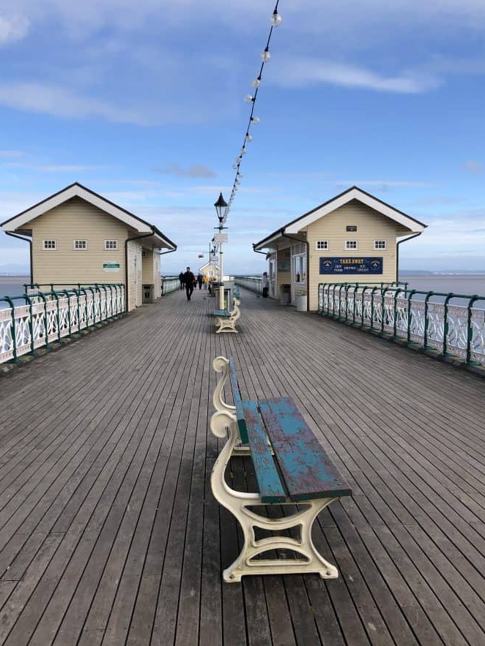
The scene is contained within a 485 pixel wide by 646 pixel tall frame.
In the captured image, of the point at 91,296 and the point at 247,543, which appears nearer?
the point at 247,543

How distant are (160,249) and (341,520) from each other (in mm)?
28546

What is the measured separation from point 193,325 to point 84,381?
7.58 metres

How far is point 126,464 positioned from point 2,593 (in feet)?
5.39

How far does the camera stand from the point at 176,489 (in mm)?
3653

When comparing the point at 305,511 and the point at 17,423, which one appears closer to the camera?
the point at 305,511

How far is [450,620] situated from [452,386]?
4.95 m

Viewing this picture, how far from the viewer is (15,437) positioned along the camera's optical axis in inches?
188

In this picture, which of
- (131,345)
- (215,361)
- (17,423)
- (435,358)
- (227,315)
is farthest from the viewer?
(227,315)

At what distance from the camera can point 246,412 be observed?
3733 mm

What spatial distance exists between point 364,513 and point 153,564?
53.9 inches

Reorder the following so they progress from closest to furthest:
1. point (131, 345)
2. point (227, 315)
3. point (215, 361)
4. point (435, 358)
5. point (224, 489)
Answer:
point (224, 489) < point (215, 361) < point (435, 358) < point (131, 345) < point (227, 315)

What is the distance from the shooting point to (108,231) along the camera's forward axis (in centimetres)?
1924

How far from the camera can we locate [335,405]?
19.5ft

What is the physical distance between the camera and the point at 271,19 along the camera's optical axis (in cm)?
747

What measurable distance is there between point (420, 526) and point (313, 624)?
1.14 m

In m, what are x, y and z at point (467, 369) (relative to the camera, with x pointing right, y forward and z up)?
(3.43, 7.90, -0.71)

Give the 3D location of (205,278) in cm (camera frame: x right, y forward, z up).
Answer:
(-347, 4837, 421)

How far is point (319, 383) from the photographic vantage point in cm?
708

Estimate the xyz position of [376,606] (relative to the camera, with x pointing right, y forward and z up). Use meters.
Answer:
(0.61, 2.41, -1.30)

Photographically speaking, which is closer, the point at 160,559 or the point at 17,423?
the point at 160,559

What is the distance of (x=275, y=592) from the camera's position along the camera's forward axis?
252cm

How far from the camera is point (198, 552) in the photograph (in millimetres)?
2841
